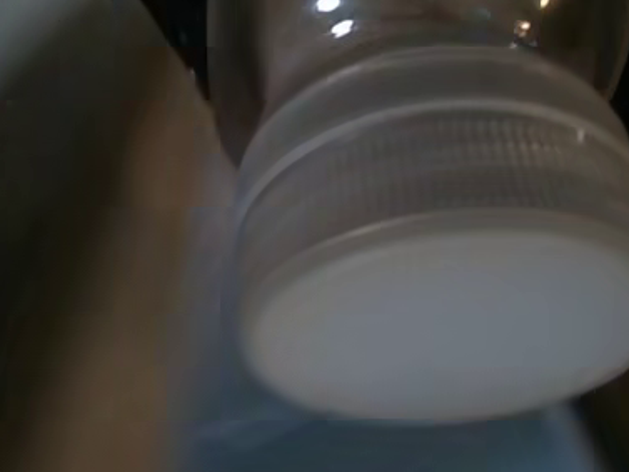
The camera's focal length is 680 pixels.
Give the 3D distance separating the point at (216, 2) and the point at (427, 391). Answer: 4.4 centimetres
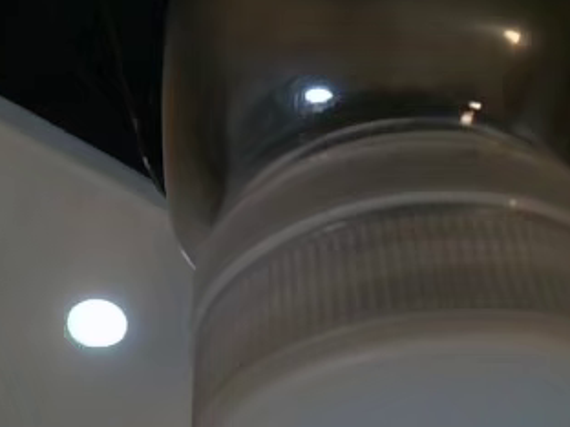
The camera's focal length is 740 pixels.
Give the 3D distance separating the point at (168, 119) and the point at (437, 378). Answer: 3.8 centimetres
